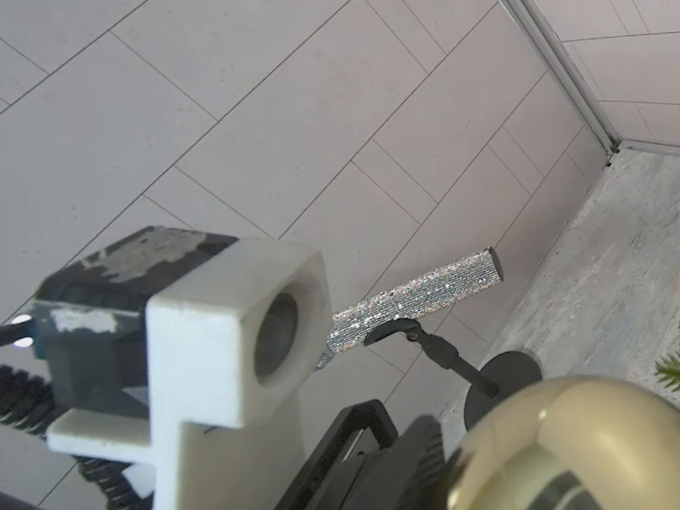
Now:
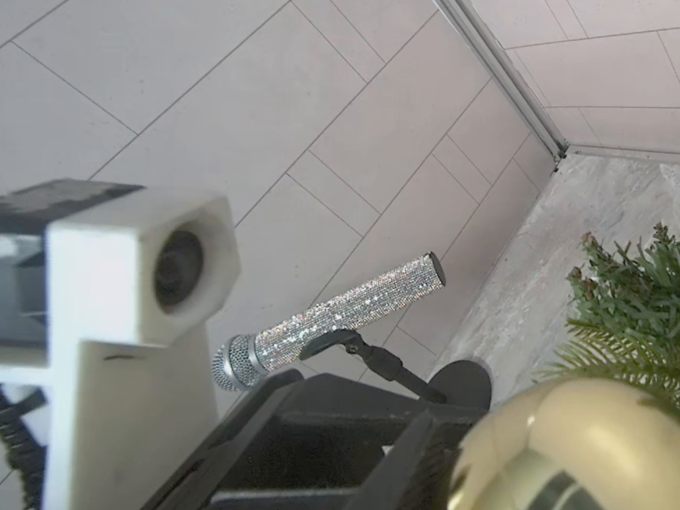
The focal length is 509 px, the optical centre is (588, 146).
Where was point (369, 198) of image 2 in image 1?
[427, 187]
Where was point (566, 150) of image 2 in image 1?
[618, 144]
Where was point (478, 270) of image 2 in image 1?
[529, 262]
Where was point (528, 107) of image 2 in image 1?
[583, 101]
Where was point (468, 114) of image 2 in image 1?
[524, 106]
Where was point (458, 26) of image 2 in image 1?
[517, 18]
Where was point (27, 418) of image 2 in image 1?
moved
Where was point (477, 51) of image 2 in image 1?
[534, 44]
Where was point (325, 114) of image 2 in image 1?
[389, 104]
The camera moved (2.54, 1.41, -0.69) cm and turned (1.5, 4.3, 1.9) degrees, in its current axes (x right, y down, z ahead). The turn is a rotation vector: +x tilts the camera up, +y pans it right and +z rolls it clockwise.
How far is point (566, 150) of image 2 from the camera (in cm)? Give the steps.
In image 1: (618, 144)
Lens distortion: small
Without the rotation = (618, 144) rotated by (-1.5, -4.3, -1.9) degrees = (580, 157)
Parallax in x = 580 - 566 = 14 px
Pixels from centre = 580 - 588 = -8 px
Depth = (focal length · move right - pixels from centre · move ahead) / parallax = (509 · 2.54 - (-8) · (-0.69)) / 14 = (1292.86 - 5.52) / 14 = 1287.34 / 14 = 92.0 cm
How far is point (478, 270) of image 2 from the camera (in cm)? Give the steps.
In image 1: (529, 262)
Lens distortion: small, but non-square pixels can throw off triangulation
Depth ≈ 83.6 cm
